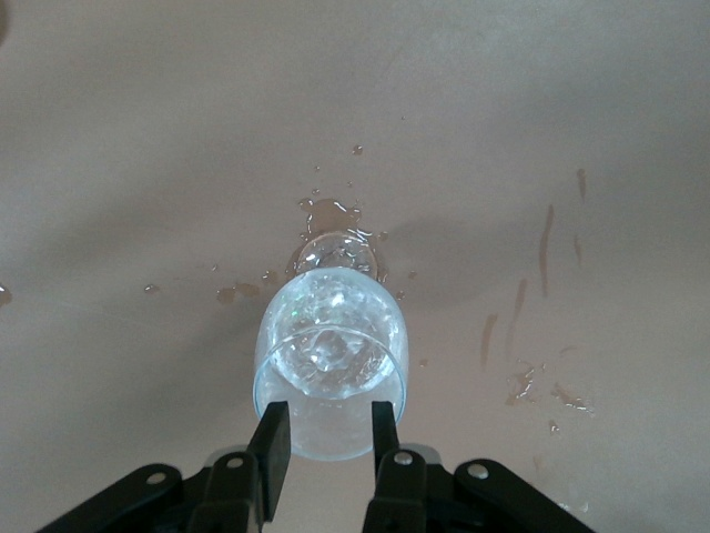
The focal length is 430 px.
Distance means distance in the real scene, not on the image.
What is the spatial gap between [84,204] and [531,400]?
43.0 centimetres

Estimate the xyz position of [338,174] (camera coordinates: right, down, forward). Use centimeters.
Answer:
(-1.5, -7.5, 34.6)

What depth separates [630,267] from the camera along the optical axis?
370 mm

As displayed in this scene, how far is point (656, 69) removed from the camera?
32.8cm

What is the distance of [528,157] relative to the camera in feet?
1.130

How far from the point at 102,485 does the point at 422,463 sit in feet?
1.443

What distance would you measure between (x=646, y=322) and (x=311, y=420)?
0.351m

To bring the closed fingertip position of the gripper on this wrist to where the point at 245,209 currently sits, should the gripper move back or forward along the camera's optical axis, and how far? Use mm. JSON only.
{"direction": "forward", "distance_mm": 188}

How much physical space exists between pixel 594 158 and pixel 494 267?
0.386ft

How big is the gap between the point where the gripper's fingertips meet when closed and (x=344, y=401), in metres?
0.014

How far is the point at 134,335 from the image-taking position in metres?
0.379

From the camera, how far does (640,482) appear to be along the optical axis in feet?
1.414

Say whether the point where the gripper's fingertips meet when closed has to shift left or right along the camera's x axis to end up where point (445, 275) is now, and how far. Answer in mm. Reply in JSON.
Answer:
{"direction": "right", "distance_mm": 86}

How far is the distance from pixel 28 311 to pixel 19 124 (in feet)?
0.513

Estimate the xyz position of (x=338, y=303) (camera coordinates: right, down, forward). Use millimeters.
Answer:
(-8, 16, 189)

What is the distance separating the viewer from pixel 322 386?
17.7 cm

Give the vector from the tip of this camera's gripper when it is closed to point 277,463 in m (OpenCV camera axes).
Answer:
(-0.015, 0.004, -0.025)

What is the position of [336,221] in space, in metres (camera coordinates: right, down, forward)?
(-0.017, -0.039, 0.356)

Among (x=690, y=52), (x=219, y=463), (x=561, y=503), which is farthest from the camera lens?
(x=561, y=503)

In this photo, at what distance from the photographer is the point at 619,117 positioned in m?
0.337

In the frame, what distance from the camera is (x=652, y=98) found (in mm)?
334

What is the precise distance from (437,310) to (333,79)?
0.208 metres

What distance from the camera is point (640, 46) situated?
0.324 m

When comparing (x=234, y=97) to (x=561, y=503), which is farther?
(x=561, y=503)

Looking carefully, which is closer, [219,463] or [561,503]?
[219,463]

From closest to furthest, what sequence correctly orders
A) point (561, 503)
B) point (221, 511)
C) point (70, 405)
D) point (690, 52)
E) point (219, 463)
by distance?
point (221, 511), point (219, 463), point (690, 52), point (70, 405), point (561, 503)
